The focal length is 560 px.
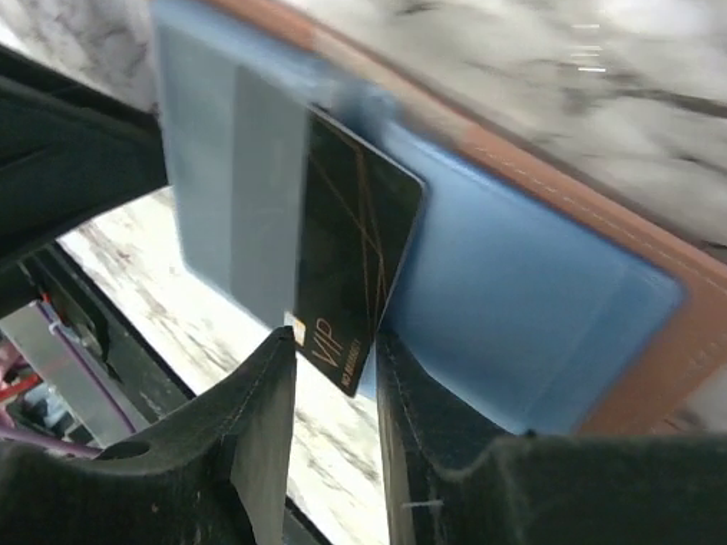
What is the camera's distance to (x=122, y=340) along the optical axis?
0.40 meters

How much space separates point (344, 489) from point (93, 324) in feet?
0.79

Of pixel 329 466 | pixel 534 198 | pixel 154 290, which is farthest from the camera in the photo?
pixel 154 290

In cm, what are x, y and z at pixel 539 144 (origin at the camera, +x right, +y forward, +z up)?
(3.2, 10.2, 2.3)

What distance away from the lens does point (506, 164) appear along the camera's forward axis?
105 mm

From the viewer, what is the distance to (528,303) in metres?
0.11

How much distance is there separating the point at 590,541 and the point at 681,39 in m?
0.08

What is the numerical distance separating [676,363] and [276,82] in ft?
0.33

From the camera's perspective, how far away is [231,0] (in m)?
0.13

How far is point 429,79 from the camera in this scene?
0.362 feet

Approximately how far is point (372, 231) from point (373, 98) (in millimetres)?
29

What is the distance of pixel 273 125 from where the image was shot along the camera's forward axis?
132 mm

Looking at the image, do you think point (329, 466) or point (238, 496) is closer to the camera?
point (238, 496)

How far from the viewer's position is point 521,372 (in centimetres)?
12.3

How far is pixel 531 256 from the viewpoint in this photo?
10.8 centimetres

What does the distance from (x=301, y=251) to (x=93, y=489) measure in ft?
0.36

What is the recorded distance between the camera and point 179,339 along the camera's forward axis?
12.12 inches

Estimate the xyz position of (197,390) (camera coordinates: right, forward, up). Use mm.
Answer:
(-100, 338, -71)

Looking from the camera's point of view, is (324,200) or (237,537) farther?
(324,200)

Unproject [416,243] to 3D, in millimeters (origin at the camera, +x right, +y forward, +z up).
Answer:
(12, 123, 6)

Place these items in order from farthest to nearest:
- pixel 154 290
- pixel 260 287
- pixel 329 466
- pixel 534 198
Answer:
1. pixel 154 290
2. pixel 329 466
3. pixel 260 287
4. pixel 534 198

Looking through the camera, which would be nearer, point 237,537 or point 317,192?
point 237,537
